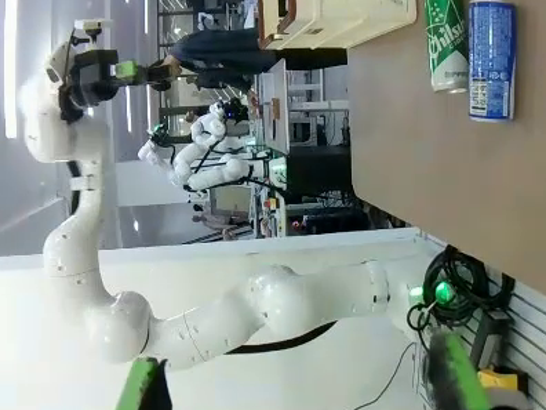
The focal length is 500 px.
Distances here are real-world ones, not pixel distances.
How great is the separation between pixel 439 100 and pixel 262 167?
8.645 feet

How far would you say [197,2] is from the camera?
6.249 metres

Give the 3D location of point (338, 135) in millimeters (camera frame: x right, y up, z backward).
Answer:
(551, 585, -4137)

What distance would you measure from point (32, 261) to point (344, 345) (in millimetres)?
1422

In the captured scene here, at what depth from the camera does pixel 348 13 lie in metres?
0.714

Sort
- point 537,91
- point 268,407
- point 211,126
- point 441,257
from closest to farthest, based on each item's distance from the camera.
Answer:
1. point 537,91
2. point 441,257
3. point 268,407
4. point 211,126

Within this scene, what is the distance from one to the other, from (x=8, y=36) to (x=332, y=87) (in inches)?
114.45

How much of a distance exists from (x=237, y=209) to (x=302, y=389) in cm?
279.7

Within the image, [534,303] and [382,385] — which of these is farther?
[382,385]

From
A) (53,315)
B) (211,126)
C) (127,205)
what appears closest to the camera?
(53,315)

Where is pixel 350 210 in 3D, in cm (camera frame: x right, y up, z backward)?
(58.1, -4.0, -366.7)

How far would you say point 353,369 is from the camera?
2155 millimetres

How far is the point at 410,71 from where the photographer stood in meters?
0.785

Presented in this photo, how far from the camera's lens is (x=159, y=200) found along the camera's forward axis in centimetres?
602.0

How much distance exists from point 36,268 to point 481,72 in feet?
6.217

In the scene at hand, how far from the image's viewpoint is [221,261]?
1.985 metres

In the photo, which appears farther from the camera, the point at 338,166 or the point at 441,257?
the point at 338,166

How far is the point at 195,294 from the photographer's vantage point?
198.7cm

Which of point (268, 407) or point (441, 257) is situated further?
point (268, 407)

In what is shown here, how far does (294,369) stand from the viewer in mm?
2099

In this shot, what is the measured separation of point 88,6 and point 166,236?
9.743ft

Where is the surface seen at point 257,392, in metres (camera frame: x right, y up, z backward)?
(-0.076, -0.828, -2.085)

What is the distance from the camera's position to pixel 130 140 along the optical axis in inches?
232.37
